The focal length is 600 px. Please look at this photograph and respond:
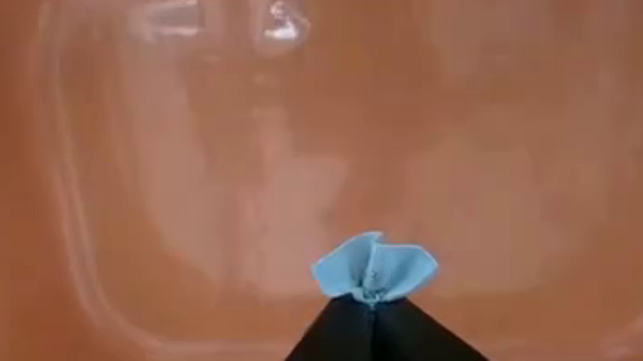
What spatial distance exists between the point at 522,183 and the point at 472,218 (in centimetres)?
1.6

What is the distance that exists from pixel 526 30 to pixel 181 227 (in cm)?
10.5

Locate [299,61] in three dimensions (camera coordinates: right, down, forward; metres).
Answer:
(-0.006, -0.030, 0.151)

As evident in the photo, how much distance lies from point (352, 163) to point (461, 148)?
0.029 meters

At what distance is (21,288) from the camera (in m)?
0.153

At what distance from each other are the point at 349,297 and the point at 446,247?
0.075 m

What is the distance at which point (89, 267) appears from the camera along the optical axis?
17.5cm

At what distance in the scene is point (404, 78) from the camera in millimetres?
152

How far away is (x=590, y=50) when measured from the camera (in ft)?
0.481

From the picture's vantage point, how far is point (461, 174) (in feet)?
0.525

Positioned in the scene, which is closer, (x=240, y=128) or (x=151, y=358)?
(x=240, y=128)

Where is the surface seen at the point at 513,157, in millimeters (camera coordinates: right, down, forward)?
(50, -6, 158)

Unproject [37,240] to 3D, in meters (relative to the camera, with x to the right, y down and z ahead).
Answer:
(-0.077, 0.016, 0.160)

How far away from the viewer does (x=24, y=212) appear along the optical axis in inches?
6.11

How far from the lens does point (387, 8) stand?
0.477ft

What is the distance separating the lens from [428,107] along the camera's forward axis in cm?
15.4

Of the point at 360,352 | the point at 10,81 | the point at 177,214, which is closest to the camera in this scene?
the point at 360,352

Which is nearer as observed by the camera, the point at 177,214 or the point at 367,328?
the point at 367,328

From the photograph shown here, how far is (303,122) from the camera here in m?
0.157

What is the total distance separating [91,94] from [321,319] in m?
0.100

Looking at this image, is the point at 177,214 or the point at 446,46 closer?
the point at 446,46

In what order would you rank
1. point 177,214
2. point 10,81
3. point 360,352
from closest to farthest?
point 360,352, point 10,81, point 177,214

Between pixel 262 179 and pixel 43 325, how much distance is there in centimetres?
7.2
